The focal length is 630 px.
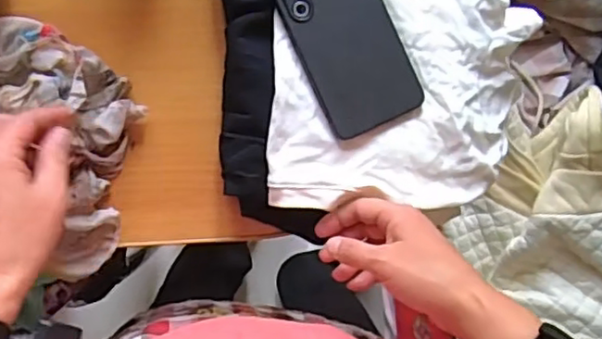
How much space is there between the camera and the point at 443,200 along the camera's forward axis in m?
0.518

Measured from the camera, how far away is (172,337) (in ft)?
1.527

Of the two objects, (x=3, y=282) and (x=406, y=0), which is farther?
(x=406, y=0)

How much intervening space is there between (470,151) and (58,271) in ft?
1.175

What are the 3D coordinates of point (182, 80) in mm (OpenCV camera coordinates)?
(-102, -77, 537)

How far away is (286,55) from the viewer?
0.493 meters

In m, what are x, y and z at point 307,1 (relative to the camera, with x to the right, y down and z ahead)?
(0.005, -0.131, 0.481)

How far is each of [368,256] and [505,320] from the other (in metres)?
0.101

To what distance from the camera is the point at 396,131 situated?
50.4 centimetres

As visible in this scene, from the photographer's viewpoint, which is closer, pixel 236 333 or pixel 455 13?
pixel 236 333

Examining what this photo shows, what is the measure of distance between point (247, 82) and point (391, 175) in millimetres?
137

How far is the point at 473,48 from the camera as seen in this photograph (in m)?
0.514

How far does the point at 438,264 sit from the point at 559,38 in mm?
546

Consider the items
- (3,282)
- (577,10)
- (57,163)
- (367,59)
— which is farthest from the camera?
(577,10)

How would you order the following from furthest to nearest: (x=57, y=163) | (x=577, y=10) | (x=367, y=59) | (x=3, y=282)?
1. (x=577, y=10)
2. (x=367, y=59)
3. (x=57, y=163)
4. (x=3, y=282)

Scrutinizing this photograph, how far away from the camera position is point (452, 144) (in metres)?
0.513

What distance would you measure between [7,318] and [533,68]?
0.727 meters

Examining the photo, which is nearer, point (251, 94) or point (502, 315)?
point (502, 315)

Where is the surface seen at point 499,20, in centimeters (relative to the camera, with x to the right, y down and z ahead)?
(16.8, -12.7, 53.1)

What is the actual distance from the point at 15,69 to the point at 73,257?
0.540ft

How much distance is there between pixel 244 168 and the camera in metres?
0.518

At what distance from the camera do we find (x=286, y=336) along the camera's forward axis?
45.8cm

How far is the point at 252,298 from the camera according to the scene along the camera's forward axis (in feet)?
4.413
